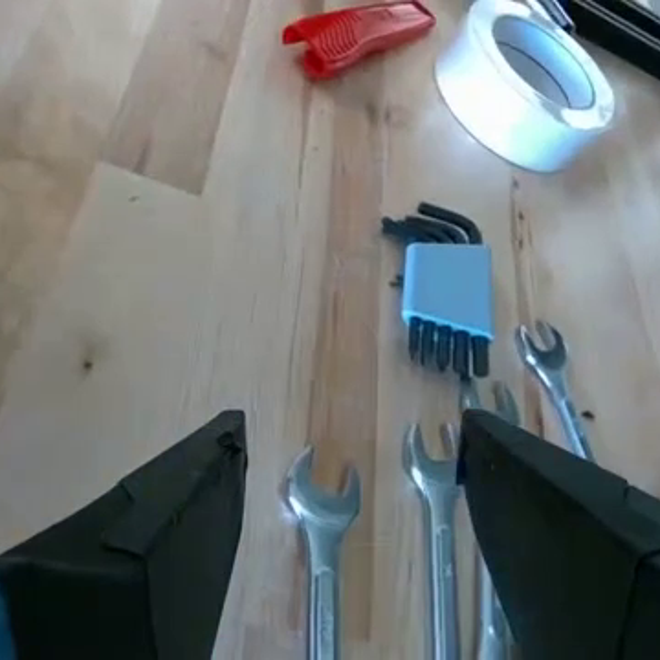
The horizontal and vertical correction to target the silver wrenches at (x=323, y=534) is one centimetre to the left and eight centimetres down.
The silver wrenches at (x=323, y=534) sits twenty centimetres from the camera.
